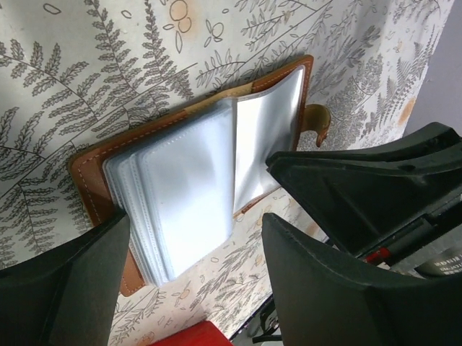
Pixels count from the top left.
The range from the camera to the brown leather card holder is 12.7 cm.
